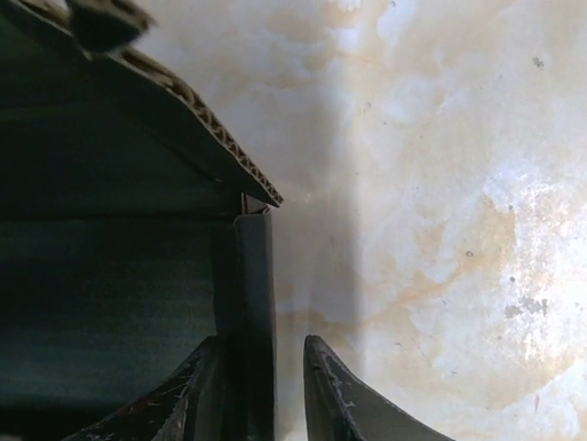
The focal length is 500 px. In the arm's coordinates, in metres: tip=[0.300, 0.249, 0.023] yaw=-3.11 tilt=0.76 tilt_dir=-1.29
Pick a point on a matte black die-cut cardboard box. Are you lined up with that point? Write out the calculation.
Matte black die-cut cardboard box: at (57, 234)
Where the gripper would land if lowered vertically: (265, 346)
Gap right in the picture ≈ -0.070 m
Gap up in the picture ≈ 0.032 m
Picture right, in the arm's axes = (cos(yaw), sin(yaw)) = (cos(-3.11), sin(-3.11)) = (-1.000, -0.032)
Picture up, in the arm's axes = (-sin(yaw), cos(yaw)) = (0.032, -1.000)
Move = gap right × picture right + gap up × picture up = -0.070 × (-1.000, -0.032) + 0.032 × (0.032, -1.000) = (0.071, -0.030) m
New position = tip + move = (0.300, 0.249) + (0.071, -0.030) = (0.371, 0.219) m
Length of the move = √(0.071² + (-0.030)²) = 0.077 m
Lined up (within 0.02 m)? 0.077 ≥ 0.02, so no
